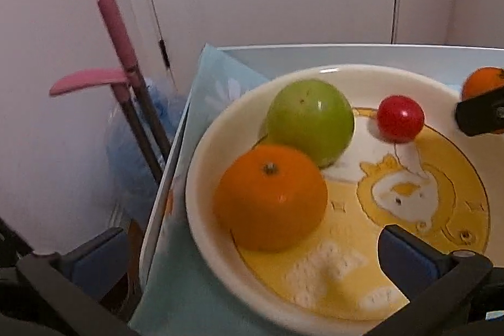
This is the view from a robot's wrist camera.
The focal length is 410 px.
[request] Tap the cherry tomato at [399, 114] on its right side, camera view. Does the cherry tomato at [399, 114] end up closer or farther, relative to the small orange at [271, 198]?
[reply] Closer.
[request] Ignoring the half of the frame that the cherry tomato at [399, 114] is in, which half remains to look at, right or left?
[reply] Left.
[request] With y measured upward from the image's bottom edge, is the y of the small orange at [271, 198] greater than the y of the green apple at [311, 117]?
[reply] No.
